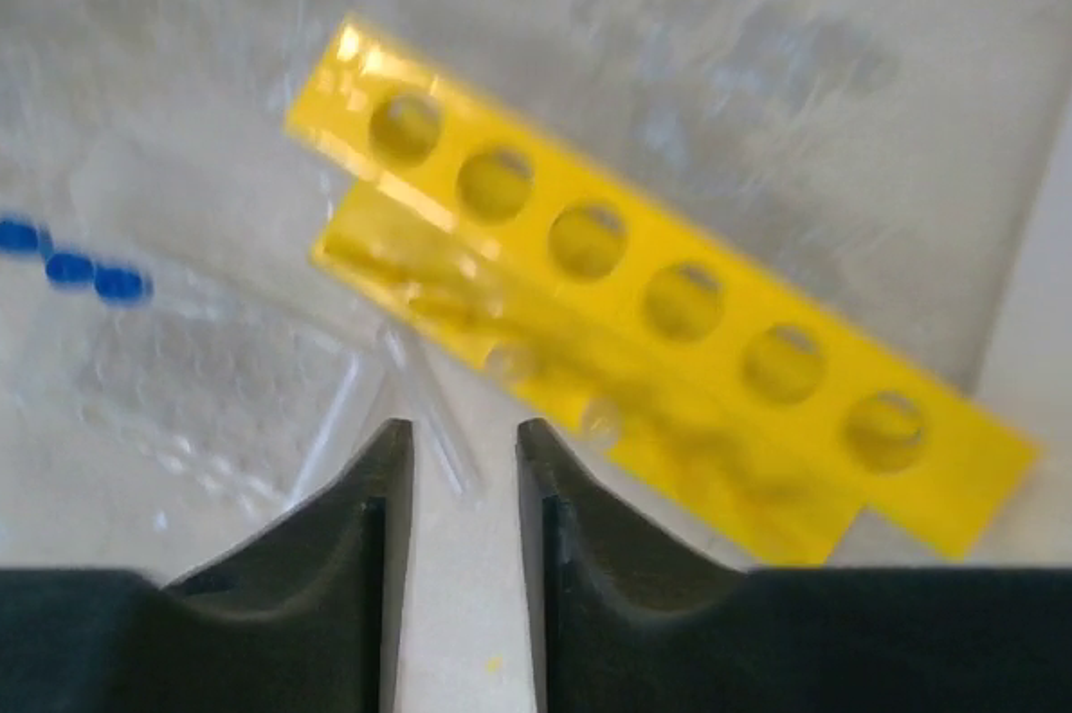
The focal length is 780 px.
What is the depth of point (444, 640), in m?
0.32
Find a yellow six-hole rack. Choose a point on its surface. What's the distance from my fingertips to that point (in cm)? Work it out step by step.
Where the fingertips would meet: at (466, 433), depth ≈ 15.0 cm
Yellow six-hole rack: at (631, 326), depth ≈ 21.8 cm
Forward = object depth − fingertip depth = 21.8 − 15.0 = 6.8 cm
Right of the fingertips ≈ 4.6 cm
Down from the fingertips ≈ -2.3 cm
Distance = √(forward² + right² + down²) = √(6.8² + 4.6² + (-2.3)²) = 8.5 cm
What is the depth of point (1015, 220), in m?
0.29
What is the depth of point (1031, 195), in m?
0.29
